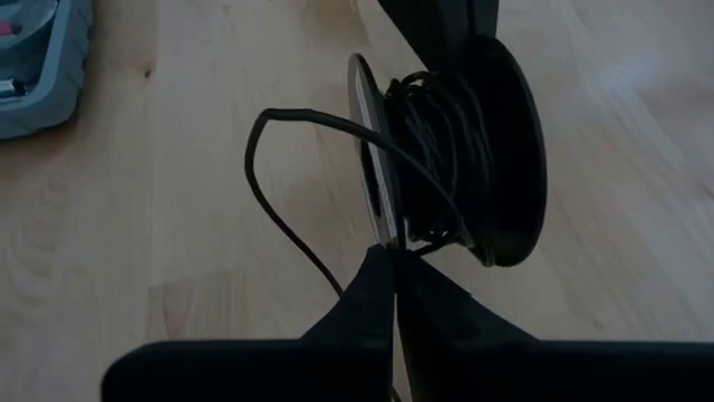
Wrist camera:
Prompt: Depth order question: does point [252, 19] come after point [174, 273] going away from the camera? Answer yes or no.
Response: yes

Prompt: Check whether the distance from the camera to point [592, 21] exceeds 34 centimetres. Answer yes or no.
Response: no

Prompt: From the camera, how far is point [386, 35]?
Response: That's 22.2 centimetres.

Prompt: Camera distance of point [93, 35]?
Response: The depth is 23.0 centimetres.

